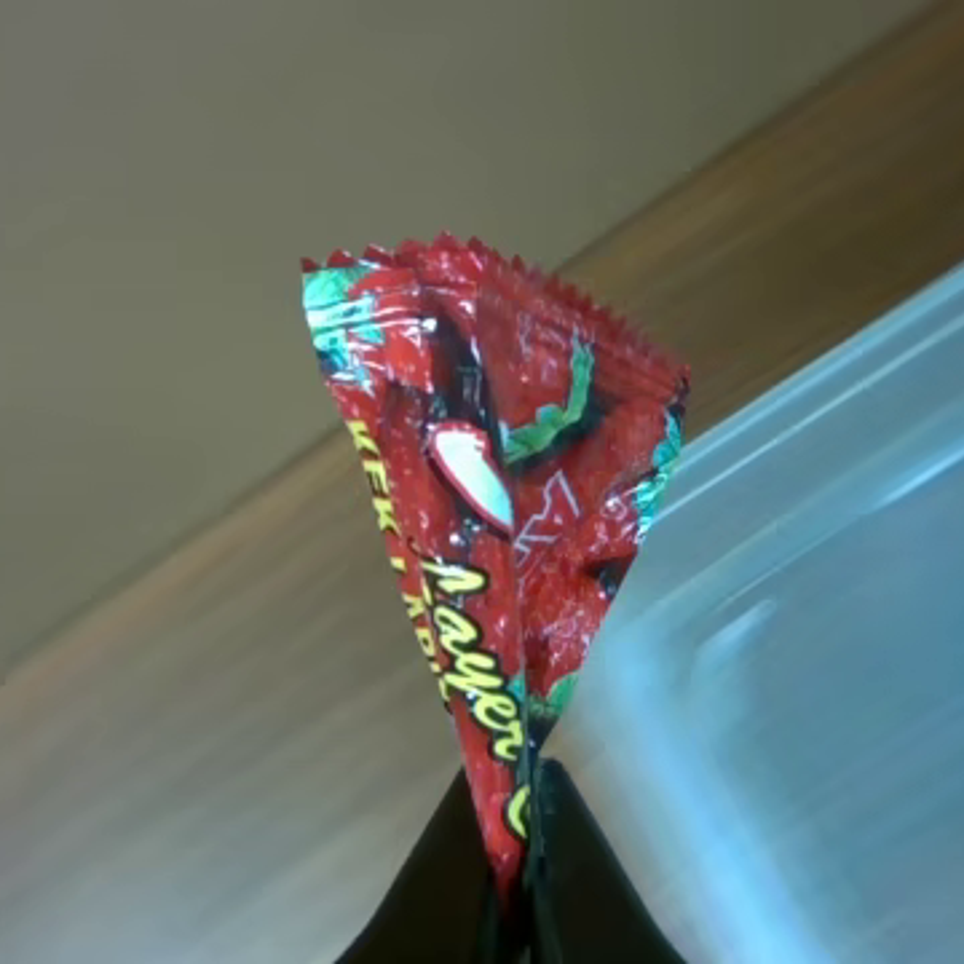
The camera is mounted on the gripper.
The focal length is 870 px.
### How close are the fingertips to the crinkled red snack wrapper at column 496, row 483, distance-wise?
4.4 cm

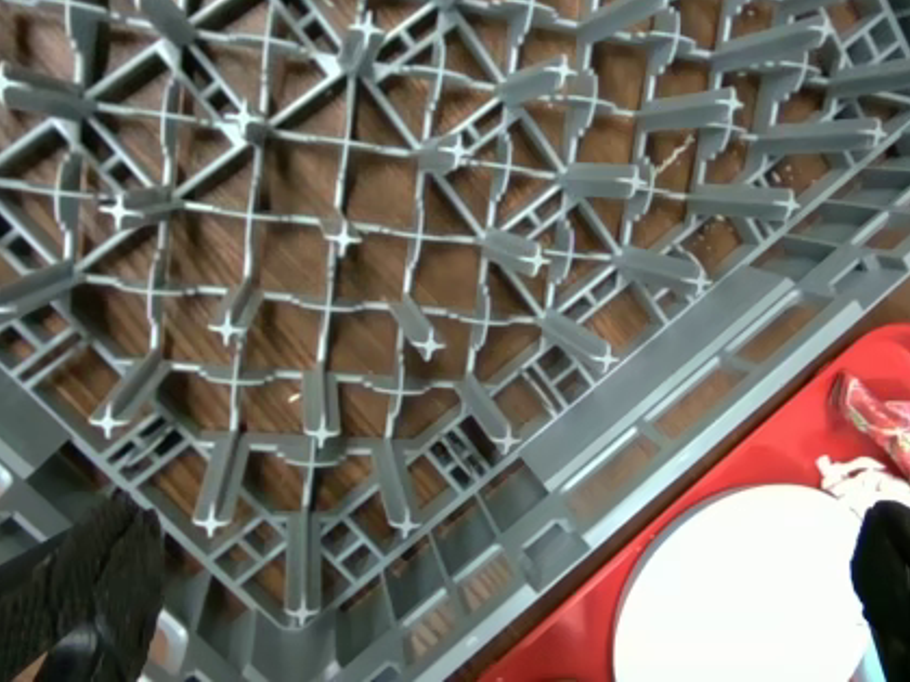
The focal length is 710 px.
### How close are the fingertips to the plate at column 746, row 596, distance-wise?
40.8 cm

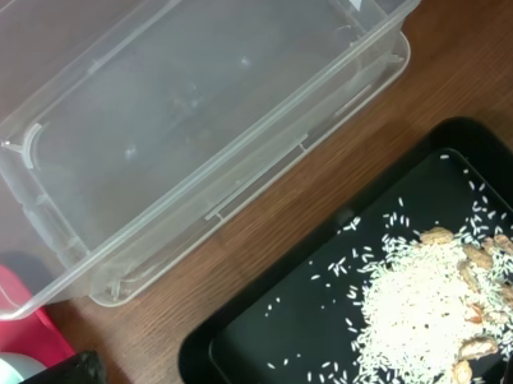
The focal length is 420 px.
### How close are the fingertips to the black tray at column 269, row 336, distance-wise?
22.7 cm

